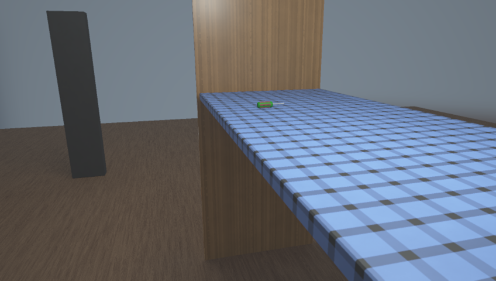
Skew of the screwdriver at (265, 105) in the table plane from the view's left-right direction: 20 deg
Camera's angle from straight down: 75 deg
